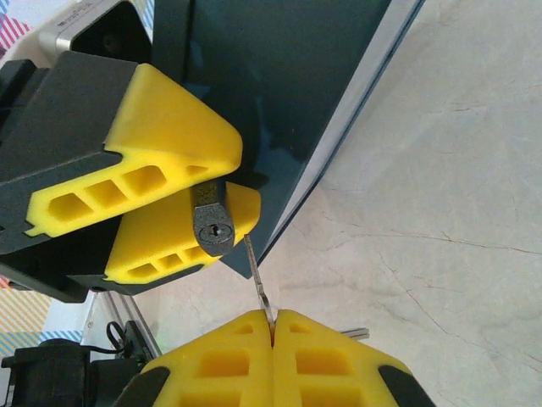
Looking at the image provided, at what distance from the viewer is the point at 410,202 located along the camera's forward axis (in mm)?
214

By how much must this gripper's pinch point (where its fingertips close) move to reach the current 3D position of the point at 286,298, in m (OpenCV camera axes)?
(0.015, 0.043, 0.184)

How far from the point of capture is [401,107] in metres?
0.234

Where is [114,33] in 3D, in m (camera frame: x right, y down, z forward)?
(-0.072, -0.081, 0.156)

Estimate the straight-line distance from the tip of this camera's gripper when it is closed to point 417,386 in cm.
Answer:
4.4

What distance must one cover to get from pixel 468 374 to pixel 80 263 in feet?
0.629

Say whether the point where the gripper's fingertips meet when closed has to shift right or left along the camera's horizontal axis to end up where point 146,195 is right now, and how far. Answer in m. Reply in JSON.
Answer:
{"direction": "left", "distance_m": 0.038}

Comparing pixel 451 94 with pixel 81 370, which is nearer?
pixel 451 94

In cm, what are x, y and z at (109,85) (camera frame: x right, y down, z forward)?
(-4.6, -3.5, 9.7)

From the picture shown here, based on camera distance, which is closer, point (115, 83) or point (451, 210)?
point (115, 83)

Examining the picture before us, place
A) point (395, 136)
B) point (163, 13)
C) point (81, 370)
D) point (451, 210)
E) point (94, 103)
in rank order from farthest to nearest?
point (81, 370) > point (395, 136) > point (451, 210) > point (163, 13) > point (94, 103)

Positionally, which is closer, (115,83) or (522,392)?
(115,83)

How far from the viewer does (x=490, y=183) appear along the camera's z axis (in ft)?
0.593

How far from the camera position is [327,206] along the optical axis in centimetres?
26.6

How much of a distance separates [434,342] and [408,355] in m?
0.018

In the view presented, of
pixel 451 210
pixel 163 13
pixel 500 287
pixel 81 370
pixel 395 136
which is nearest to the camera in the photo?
pixel 163 13

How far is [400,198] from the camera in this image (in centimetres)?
22.0

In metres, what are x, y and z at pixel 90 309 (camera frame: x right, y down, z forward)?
(-0.365, 0.215, 0.682)

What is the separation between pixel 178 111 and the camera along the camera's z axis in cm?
9.9

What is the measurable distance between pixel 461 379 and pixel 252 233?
13.2cm

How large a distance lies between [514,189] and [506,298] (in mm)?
56

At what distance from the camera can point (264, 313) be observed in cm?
8.8

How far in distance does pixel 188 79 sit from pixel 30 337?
2.380 feet

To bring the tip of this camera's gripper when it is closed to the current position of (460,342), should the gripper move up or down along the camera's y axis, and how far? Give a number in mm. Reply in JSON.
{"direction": "down", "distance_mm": 38}

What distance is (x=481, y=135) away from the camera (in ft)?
0.623

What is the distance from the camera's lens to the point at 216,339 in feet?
0.243

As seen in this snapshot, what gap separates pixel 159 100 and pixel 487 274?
17.8 cm
